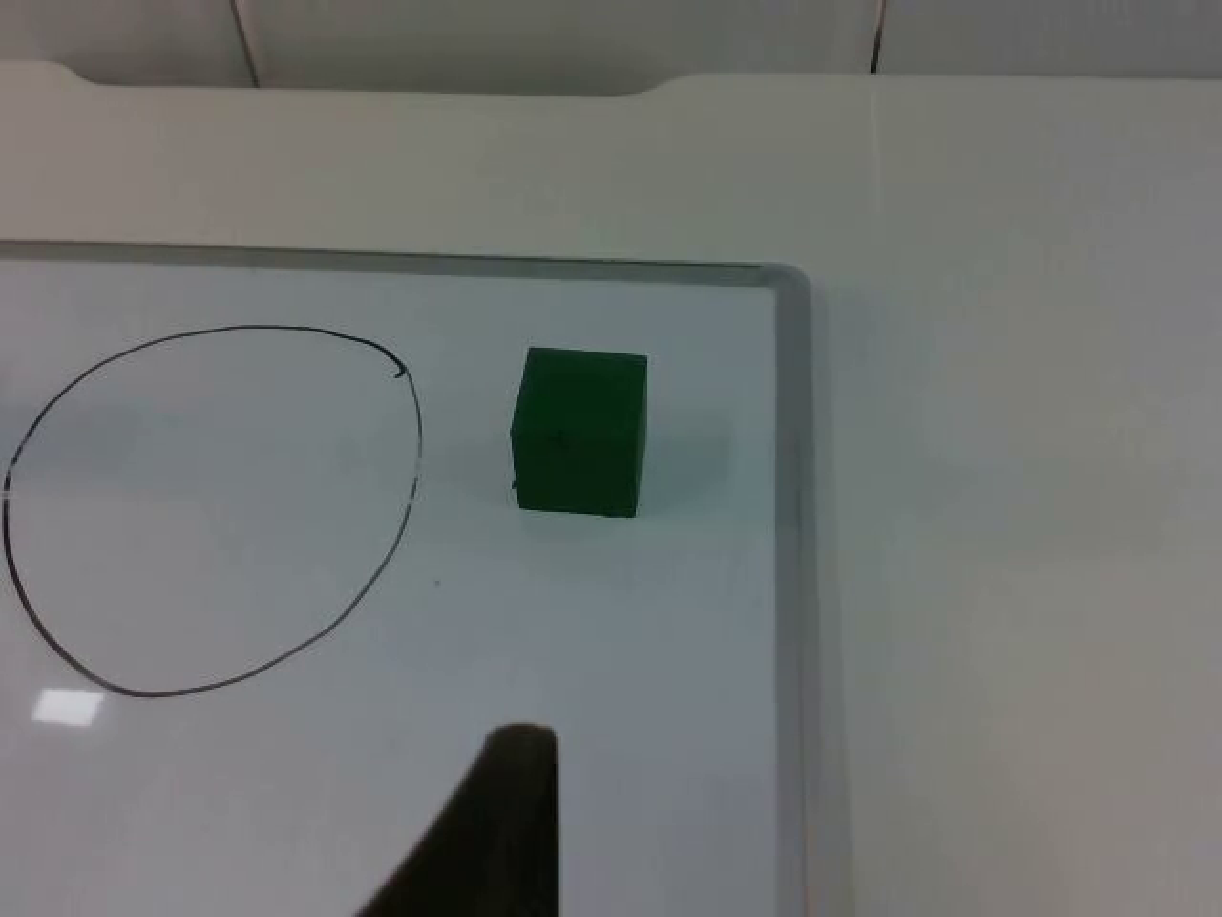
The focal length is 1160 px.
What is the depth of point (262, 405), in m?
0.537
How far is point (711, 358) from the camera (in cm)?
54.9
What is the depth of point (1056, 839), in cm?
39.2
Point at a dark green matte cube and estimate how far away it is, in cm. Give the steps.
Pixel: (579, 415)
Endpoints: (572, 511), (585, 353)
Size in the image = sqrt((585 - 572)**2 + (511 - 353)**2) = 159 px
Real size ~ 6.5 cm
Depth = focal length * real size / size in the image = 1160 * 6.5 / 159 = 47.4 cm
